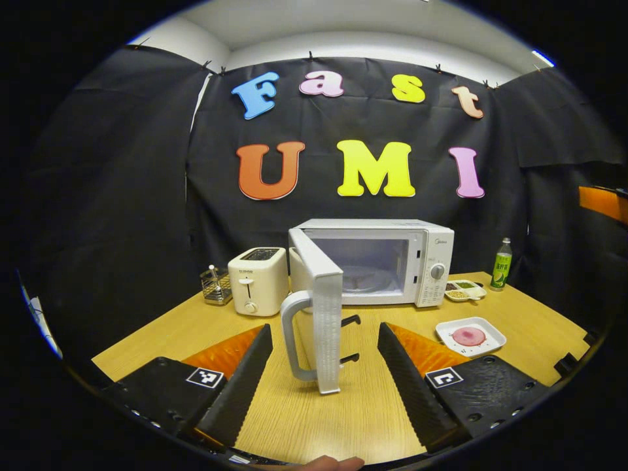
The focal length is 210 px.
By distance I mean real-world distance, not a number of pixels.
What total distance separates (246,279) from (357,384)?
0.338 m

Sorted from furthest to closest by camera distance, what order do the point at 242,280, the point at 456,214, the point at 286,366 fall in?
the point at 456,214, the point at 242,280, the point at 286,366

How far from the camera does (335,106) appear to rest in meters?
0.807

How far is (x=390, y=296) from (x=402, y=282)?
5.3cm

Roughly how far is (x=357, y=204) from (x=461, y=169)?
1.778 feet

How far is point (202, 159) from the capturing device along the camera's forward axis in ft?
2.876

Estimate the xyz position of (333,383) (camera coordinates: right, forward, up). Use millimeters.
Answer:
(20, 203, -212)

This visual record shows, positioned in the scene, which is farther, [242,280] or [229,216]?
[229,216]

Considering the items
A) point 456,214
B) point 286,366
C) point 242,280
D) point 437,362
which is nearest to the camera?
point 437,362

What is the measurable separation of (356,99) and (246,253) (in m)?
0.917

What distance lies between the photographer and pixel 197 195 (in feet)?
2.965

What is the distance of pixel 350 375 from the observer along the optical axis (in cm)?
26.1

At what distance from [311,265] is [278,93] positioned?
1063 millimetres

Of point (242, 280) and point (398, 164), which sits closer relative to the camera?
point (242, 280)

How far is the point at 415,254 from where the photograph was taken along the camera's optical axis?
46.0 cm

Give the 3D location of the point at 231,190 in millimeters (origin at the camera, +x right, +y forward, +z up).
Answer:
(-379, 884, 231)

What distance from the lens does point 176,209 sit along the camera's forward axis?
825 millimetres

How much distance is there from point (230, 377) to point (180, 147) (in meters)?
1.115

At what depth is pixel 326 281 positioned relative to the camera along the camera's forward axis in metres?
0.167

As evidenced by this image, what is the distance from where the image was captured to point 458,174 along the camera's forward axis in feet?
2.469

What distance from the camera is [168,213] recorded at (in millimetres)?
783

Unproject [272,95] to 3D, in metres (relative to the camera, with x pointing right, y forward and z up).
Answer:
(-0.226, 0.814, 0.791)

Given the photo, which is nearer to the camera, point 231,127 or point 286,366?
point 286,366
